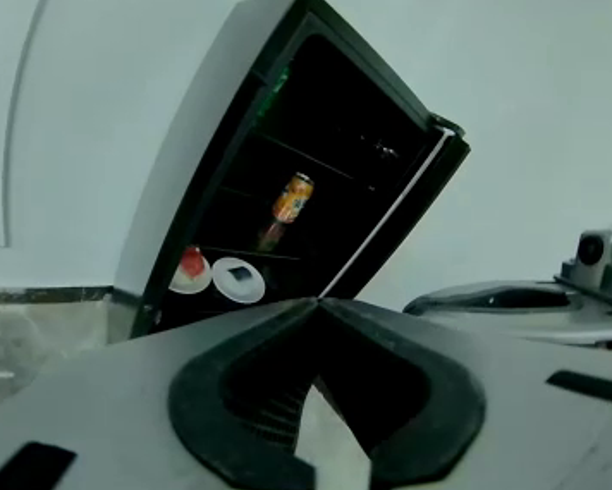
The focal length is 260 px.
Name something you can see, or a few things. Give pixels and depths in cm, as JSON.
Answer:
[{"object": "red-food plate", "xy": [193, 269], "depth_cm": 55.5}]

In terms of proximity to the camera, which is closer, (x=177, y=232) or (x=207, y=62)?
(x=177, y=232)

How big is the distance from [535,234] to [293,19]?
0.77m

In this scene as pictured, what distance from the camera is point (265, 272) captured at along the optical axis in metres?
0.69

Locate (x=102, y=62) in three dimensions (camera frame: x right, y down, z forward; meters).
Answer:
(-0.371, -0.296, 0.312)

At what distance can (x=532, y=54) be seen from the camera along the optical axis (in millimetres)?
468

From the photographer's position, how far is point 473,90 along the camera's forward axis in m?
0.59

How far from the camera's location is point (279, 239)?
623 millimetres

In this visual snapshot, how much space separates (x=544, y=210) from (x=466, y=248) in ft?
0.79

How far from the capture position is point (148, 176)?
529 mm

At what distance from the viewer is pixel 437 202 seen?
0.72 metres

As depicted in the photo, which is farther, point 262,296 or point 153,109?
point 262,296

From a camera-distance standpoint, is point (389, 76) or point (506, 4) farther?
point (506, 4)

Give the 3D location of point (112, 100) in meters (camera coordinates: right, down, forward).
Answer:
(-0.376, -0.252, 0.374)

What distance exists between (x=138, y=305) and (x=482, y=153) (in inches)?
34.56

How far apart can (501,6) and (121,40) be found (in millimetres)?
1055

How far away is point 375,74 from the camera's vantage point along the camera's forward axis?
10.30 inches

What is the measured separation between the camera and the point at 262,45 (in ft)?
0.66
